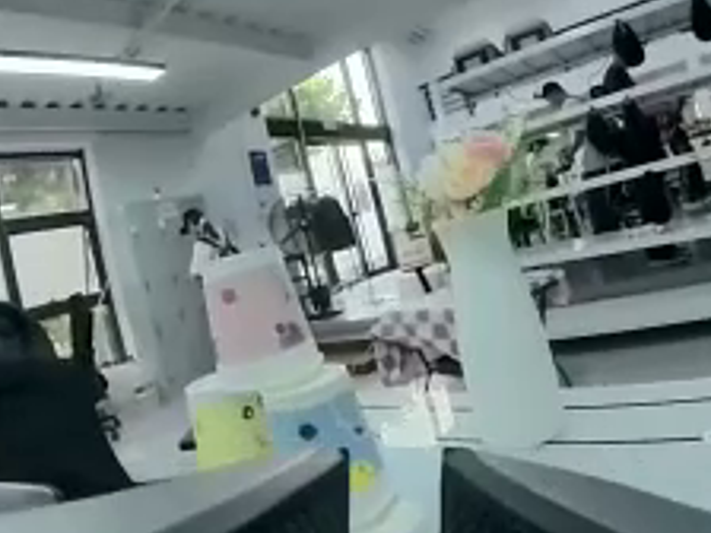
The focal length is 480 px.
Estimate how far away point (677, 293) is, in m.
2.826
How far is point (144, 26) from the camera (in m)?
2.846
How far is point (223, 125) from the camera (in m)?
4.962
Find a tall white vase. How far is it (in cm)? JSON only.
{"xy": [509, 366], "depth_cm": 44.8}
